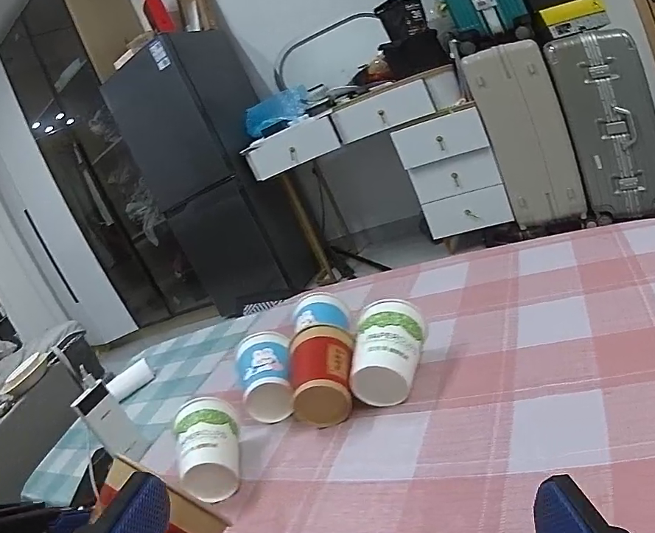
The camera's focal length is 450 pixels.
1. the point at column 50, row 339 further from lens than the point at column 444, row 354
(Y/N)
Y
2. Please tell me the depth of the point at column 634, row 450 as seen from the camera.
I'd say 23 cm.
3. Between the point at column 57, row 342 and the point at column 300, row 246, how far is it?
Just about 123 cm.
4. How far back from the lens is the point at column 300, row 246?
Around 227 cm.
